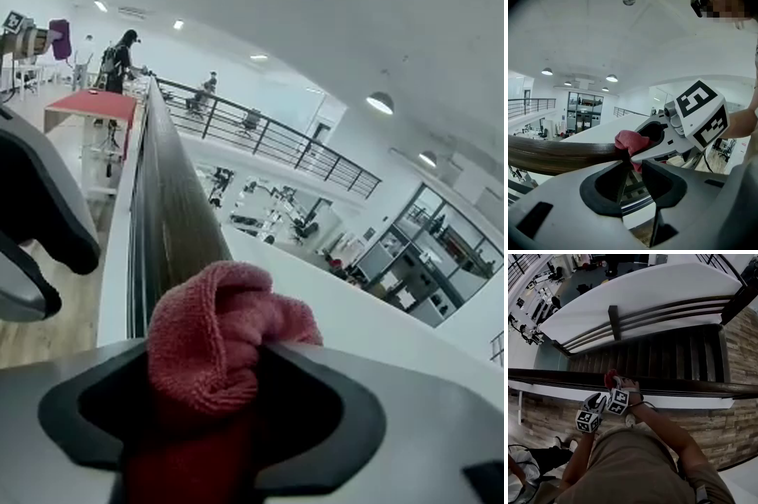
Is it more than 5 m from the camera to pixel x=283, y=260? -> No.
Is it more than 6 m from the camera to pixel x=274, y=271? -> No.
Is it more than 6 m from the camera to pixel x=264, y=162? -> No.
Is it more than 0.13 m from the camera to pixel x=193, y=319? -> No.
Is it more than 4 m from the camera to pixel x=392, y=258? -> Yes.
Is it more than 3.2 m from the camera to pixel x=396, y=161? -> Yes.
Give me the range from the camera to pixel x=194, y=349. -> The camera is 0.10 m from pixel x=194, y=349.
